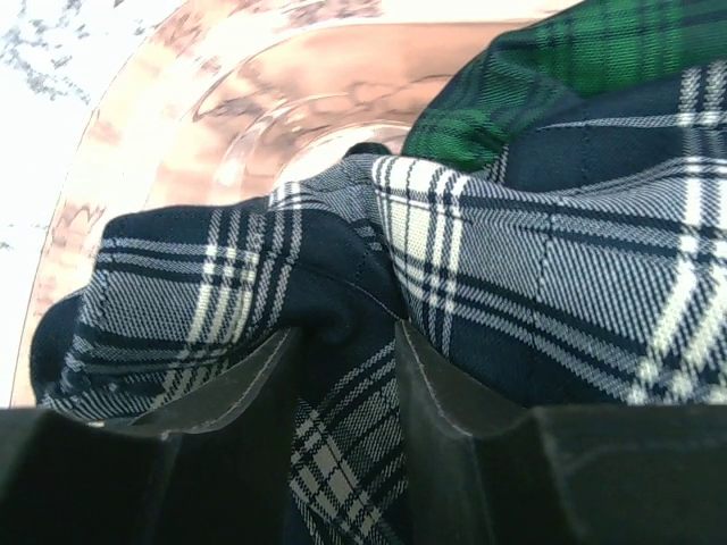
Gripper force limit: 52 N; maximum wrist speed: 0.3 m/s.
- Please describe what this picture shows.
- Two dark gripper fingers are positioned at crumpled dark and white plaid fabric, with green plaid fabric behind it and a pale surface with brownish-pink curved bands beneath.
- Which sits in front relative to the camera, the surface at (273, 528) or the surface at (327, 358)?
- the surface at (273, 528)
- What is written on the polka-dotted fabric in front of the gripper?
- The fabric in front of the gripper has a plaid pattern rather than polka dots, and no writing is visible on it.
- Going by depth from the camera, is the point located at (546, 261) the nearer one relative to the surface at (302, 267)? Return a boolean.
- true
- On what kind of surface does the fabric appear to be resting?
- A speckled white surface with brownish-pink curved bands
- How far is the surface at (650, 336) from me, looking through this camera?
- 3.5 inches
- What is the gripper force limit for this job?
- 52 N
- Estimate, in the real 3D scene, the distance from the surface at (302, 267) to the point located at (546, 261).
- 2.6 inches
